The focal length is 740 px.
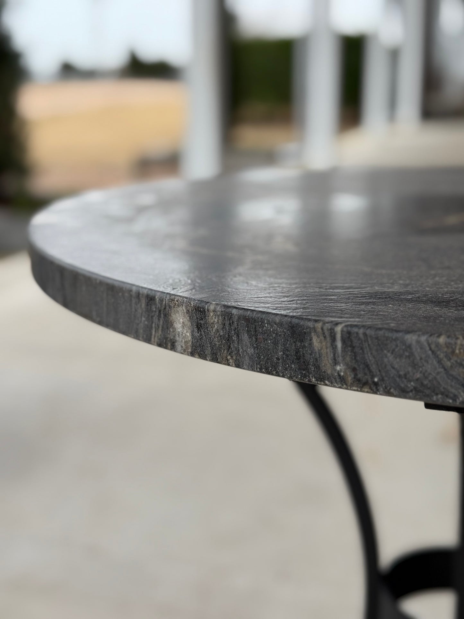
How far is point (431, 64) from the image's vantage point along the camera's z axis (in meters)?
13.9

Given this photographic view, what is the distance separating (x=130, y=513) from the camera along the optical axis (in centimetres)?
179

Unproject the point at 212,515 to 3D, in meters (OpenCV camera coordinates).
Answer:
(-0.05, 0.50, 1.79)

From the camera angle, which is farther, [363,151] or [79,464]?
[363,151]

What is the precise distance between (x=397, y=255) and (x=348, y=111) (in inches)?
356

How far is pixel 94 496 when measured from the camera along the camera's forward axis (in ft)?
6.13

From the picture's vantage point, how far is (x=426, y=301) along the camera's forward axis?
0.57m

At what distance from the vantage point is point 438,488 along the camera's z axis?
193 cm

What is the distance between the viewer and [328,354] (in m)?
0.50

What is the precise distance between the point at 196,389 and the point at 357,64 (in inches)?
315

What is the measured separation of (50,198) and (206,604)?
3.48 metres

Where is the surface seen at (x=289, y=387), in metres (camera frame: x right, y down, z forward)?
(0.20, 0.28, 2.63)

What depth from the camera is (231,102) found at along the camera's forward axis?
6.40m

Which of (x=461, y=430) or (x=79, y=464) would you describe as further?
(x=79, y=464)

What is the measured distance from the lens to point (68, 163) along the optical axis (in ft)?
15.0

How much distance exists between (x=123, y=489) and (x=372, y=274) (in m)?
1.38

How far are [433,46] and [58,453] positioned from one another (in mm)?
13459

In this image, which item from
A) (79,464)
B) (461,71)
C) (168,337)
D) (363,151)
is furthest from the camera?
(461,71)

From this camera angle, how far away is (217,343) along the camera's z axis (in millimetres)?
555

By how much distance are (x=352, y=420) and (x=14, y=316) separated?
5.77 ft

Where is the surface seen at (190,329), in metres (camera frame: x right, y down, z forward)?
(-0.03, 0.02, 0.57)

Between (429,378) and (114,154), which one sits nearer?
(429,378)

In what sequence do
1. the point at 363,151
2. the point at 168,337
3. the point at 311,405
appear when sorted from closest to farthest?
the point at 168,337, the point at 311,405, the point at 363,151
